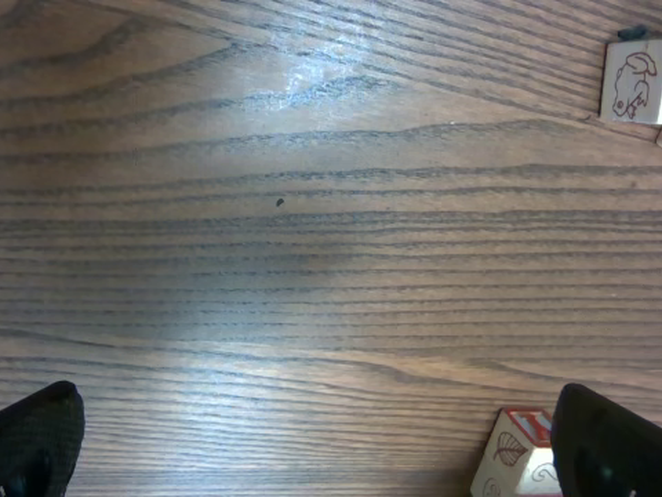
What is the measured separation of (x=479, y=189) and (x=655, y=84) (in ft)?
0.236

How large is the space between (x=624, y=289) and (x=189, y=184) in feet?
0.737

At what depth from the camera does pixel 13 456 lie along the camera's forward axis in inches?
2.62

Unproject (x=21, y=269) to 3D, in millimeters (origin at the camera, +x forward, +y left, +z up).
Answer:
(161, 116, -8)

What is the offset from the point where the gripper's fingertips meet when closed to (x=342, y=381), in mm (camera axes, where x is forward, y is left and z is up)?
(122, -11, -30)

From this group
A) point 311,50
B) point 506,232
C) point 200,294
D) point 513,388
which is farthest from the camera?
point 513,388

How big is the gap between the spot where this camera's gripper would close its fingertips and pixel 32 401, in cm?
5.2

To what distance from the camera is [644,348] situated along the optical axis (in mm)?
262

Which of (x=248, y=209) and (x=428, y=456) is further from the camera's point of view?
(x=428, y=456)

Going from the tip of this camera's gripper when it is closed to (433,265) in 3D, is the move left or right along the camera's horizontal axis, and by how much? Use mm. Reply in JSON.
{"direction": "right", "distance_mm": 52}

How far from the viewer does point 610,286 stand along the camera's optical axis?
238 mm

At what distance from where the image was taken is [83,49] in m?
0.143

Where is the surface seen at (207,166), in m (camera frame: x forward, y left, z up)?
(0.166, 0.046, 0.031)

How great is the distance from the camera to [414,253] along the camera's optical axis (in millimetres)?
201

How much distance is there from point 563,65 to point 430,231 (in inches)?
3.38

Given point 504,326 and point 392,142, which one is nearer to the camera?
point 392,142

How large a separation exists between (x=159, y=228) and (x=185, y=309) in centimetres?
3.7

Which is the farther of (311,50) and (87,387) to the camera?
(87,387)

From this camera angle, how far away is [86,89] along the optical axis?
0.147 metres

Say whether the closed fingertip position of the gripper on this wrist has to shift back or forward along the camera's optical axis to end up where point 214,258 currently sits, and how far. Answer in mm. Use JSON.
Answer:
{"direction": "forward", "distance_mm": 84}

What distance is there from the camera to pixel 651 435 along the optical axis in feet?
0.232

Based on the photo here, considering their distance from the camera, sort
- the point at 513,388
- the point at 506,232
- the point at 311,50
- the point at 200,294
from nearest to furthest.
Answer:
1. the point at 311,50
2. the point at 200,294
3. the point at 506,232
4. the point at 513,388

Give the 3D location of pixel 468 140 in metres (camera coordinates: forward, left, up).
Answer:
(0.189, -0.057, 0.045)

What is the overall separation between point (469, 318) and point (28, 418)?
191mm

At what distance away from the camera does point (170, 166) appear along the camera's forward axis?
0.162 m

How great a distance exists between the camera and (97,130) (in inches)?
5.98

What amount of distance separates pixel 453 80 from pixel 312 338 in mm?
124
